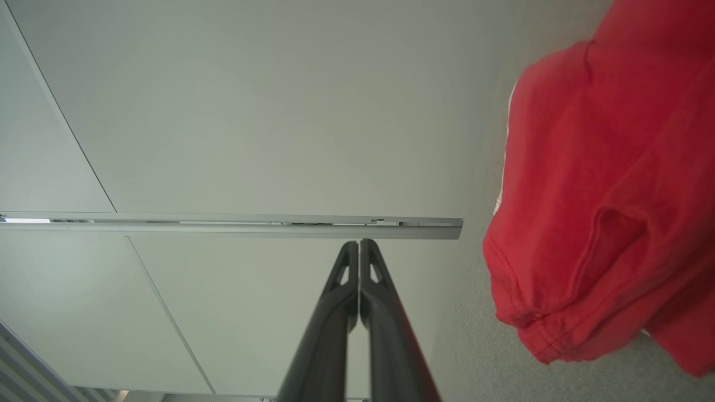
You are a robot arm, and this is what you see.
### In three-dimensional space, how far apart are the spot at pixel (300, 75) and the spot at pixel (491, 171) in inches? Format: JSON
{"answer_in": 17.9}

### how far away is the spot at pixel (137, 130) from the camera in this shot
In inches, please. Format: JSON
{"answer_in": 26.1}

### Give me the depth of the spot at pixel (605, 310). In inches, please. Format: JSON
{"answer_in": 4.6}

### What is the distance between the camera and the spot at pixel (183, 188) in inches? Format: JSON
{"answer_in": 29.3}

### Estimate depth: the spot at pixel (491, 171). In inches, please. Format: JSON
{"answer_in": 13.9}

